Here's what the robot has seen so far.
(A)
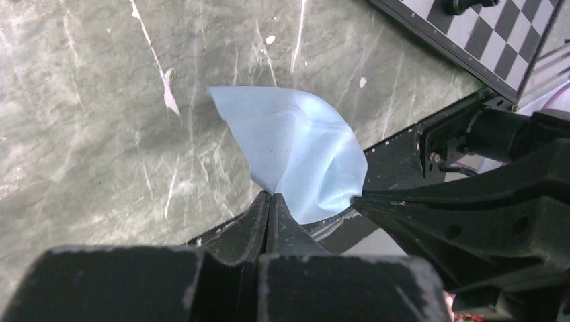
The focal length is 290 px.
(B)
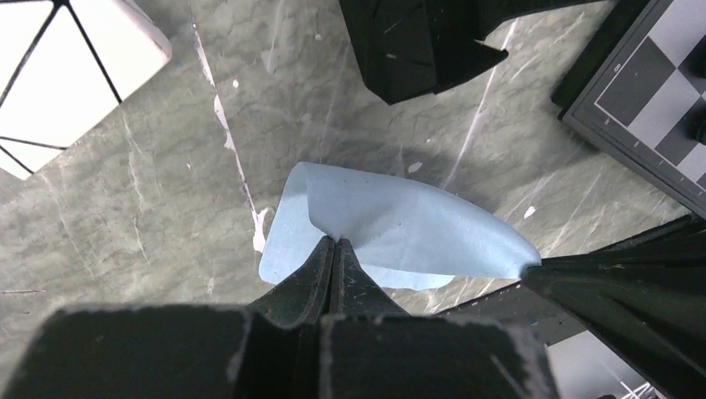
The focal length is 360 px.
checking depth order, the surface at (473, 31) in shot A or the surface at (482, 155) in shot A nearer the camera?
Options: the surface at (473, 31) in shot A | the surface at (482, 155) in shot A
the surface at (473, 31) in shot A
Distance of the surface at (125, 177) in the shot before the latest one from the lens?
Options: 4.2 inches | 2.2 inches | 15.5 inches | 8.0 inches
8.0 inches
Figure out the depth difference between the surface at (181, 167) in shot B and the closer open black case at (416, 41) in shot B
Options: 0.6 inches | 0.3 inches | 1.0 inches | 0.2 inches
1.0 inches
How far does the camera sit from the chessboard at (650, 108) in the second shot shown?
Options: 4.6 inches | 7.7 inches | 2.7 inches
7.7 inches
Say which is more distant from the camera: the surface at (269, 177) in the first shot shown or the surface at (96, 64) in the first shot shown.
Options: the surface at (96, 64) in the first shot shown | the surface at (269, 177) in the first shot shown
the surface at (96, 64) in the first shot shown
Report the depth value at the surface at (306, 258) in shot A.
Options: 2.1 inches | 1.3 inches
1.3 inches
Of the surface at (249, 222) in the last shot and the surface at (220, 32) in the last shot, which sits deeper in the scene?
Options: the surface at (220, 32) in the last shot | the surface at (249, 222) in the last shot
the surface at (249, 222) in the last shot
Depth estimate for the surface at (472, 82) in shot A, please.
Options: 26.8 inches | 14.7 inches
14.7 inches
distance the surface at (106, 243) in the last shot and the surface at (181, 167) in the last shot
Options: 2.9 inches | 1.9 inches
1.9 inches
